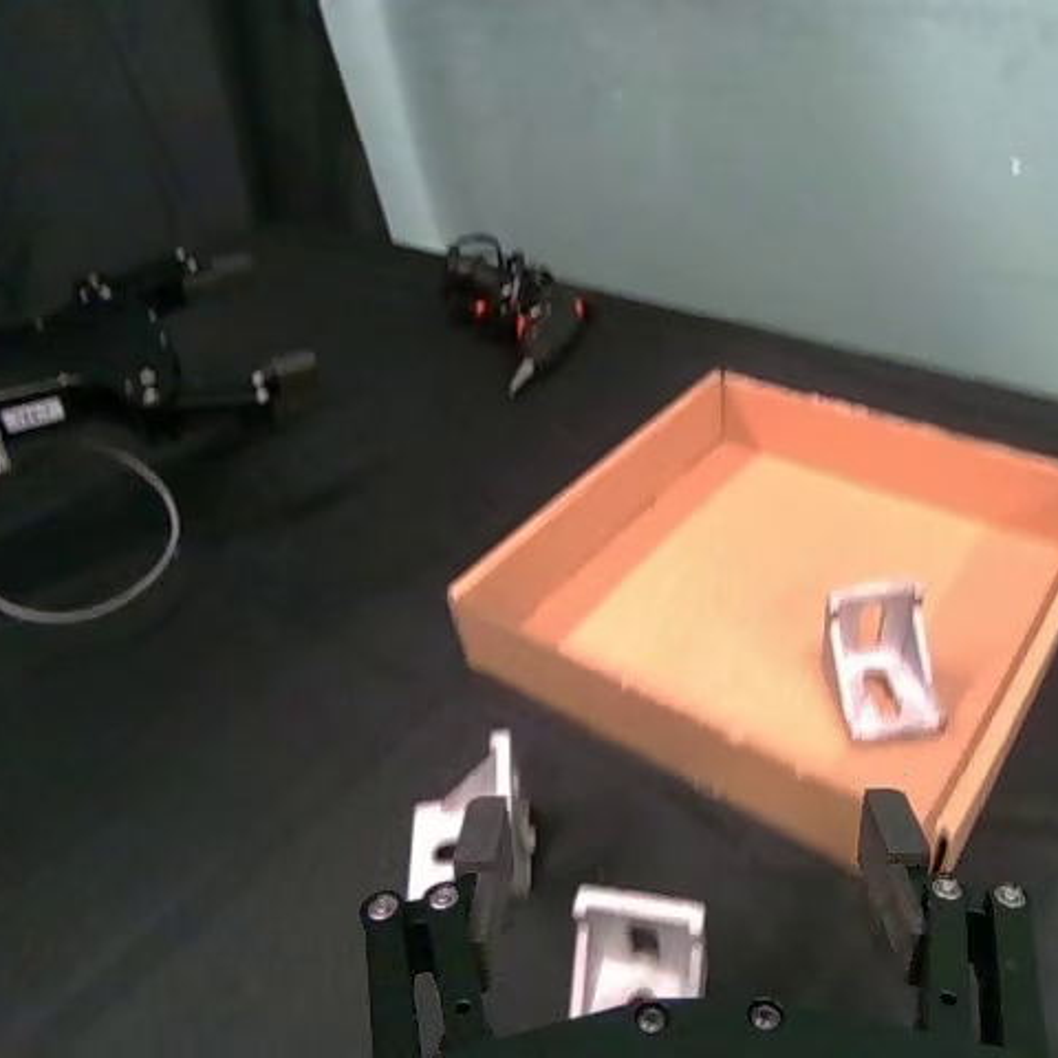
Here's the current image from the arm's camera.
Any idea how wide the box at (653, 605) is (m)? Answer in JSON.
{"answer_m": 0.203}
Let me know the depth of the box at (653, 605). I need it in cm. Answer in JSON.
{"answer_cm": 38.1}
